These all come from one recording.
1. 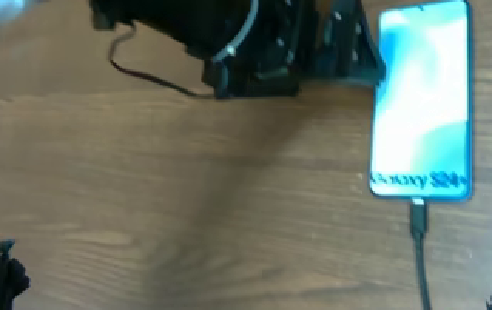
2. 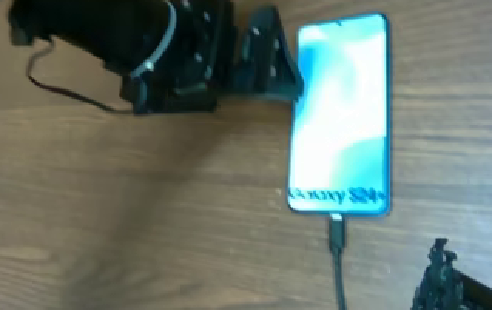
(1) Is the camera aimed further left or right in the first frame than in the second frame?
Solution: Left.
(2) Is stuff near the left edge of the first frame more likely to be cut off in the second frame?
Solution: Yes.
